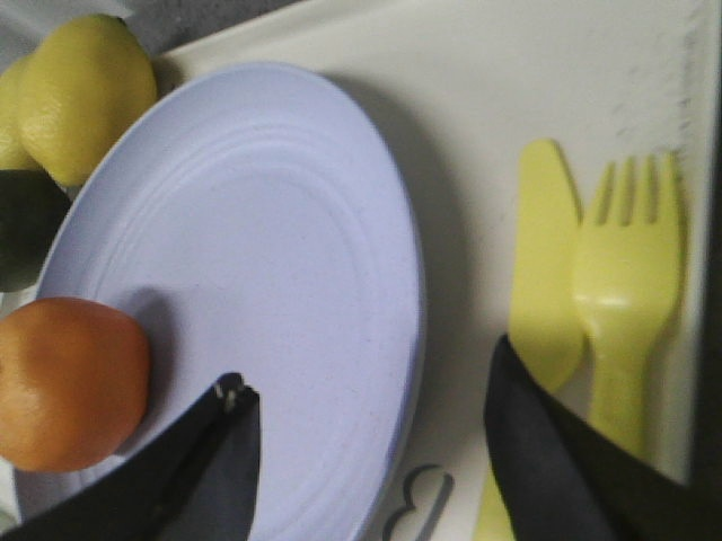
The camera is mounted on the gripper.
### How far past the fingertips, in the pointing direction, is the plate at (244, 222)? In mm, please. Digits only.
139

### Tool tip moves 50 millimetres along its heading. Still short of the pale yellow utensil at (630, 250) afterwards? Yes or no?
No.

### What lateral correction lines the TCP up with the plate? In mm, please.
left 55

### Q: in the tool frame, how should the end effector translate to align with the pale yellow utensil at (630, 250)? In mm, please.
right 67 and up 22

### On which side, left or right, of the fingers is the orange at (73, 354)?
left

